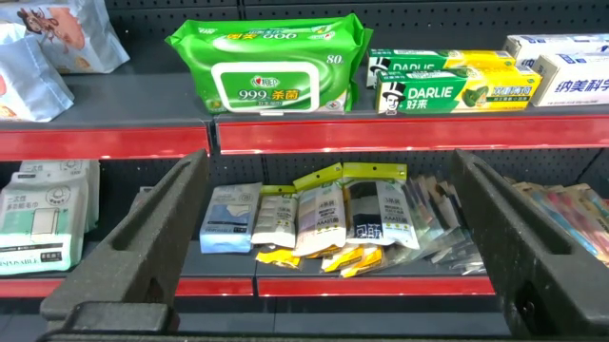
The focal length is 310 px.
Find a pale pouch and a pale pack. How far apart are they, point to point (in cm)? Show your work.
Pale pouch: pixel (36, 98), depth ≈ 39.5 cm
Pale pack: pixel (574, 85), depth ≈ 38.7 cm
Gap across the image ≈ 67.5 cm
Depth gap = 39.5 - 38.7 = 0.8 cm
Distance = sqrt(gap across the image^2 + depth gap^2) = sqrt(67.5^2 + 0.8^2) = 67.5 cm
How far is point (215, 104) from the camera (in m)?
0.38
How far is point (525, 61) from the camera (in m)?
0.42
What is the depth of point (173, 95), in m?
0.44
